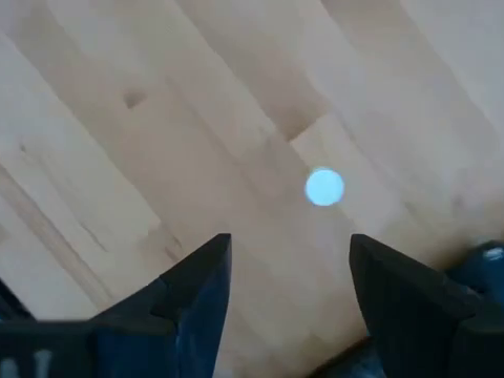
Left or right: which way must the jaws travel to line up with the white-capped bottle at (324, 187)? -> Going by the photo, right.
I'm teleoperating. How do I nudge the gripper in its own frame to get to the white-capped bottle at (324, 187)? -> Move 4.3 cm to the right, 5.0 cm down and 18.6 cm forward.
